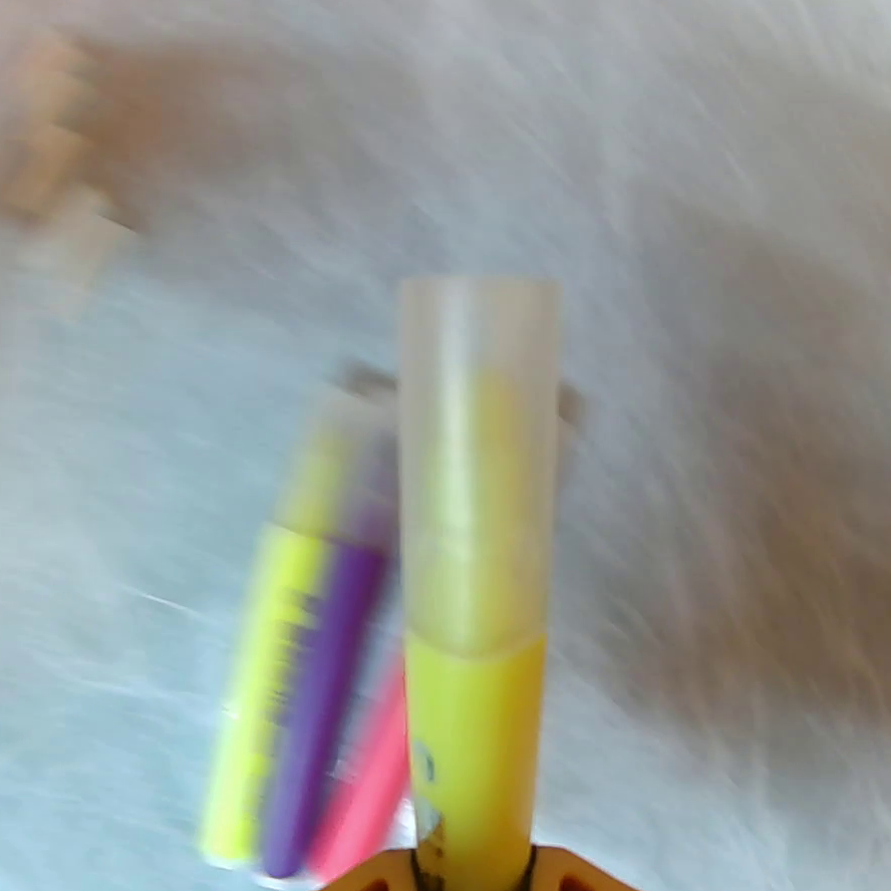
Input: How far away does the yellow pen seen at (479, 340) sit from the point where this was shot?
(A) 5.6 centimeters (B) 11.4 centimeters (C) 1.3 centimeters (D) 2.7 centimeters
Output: A
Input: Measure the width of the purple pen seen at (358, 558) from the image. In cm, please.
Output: 1.3 centimeters
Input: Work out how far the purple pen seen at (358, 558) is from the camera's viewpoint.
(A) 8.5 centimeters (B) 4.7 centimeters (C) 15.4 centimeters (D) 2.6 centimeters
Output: C
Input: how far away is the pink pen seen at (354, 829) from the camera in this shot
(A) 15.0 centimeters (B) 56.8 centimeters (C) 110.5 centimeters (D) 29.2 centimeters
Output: A
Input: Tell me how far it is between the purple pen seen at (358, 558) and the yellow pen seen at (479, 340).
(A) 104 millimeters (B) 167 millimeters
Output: A
